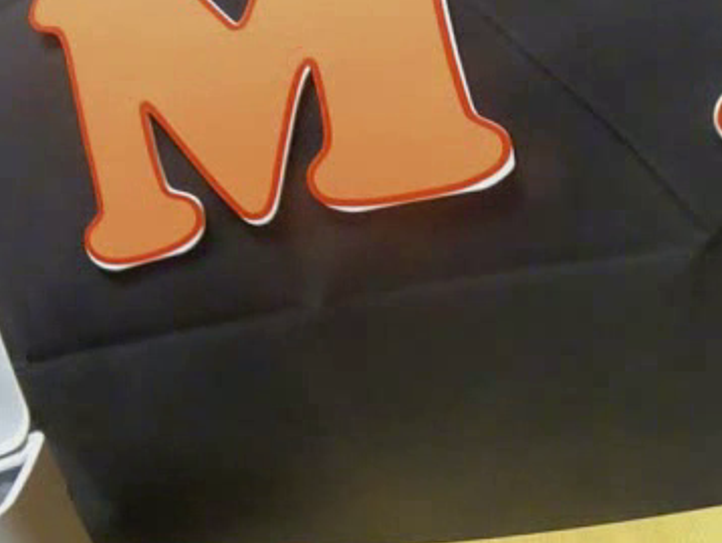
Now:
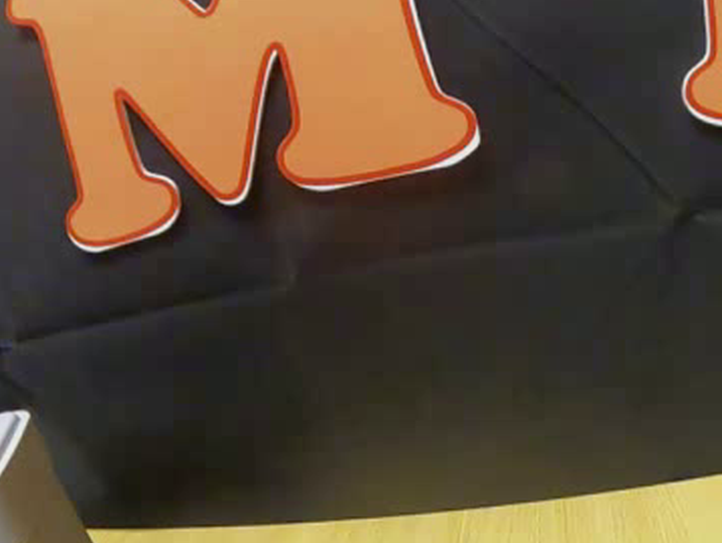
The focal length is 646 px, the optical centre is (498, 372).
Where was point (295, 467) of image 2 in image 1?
[314, 493]
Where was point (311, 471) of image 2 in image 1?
[330, 497]
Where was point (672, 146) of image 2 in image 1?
[702, 171]
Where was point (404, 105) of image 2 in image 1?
[438, 126]
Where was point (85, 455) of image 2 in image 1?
[97, 479]
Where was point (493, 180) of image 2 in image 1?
[523, 202]
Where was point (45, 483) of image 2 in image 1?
[59, 507]
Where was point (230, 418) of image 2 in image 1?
[249, 443]
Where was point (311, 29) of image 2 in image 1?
[345, 45]
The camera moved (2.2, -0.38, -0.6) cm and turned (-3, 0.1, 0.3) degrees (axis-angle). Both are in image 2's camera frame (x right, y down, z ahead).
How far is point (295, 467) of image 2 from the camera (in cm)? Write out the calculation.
In image 1: (314, 493)
Lens distortion: too large to triangulate
Depth by eye ≈ 60.5 cm
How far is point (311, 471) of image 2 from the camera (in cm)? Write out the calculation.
In image 1: (330, 497)
Lens distortion: too large to triangulate
Depth by eye ≈ 60.9 cm
